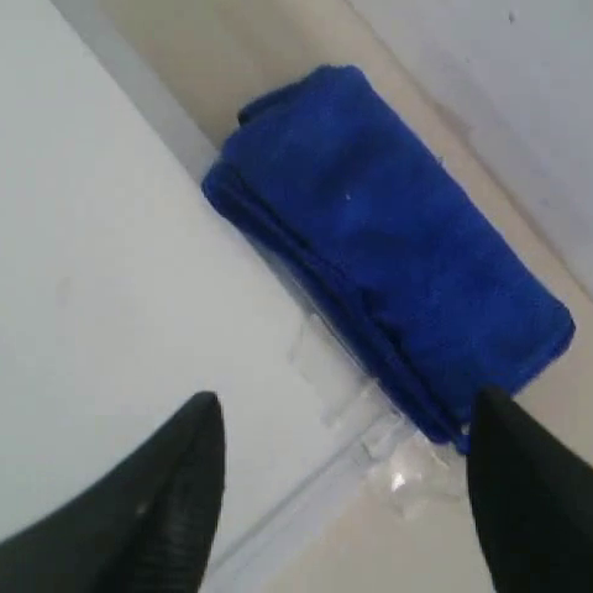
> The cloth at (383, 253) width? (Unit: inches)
2.8in
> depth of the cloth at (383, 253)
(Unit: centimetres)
21.5cm
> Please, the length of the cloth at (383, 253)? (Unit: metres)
0.143m
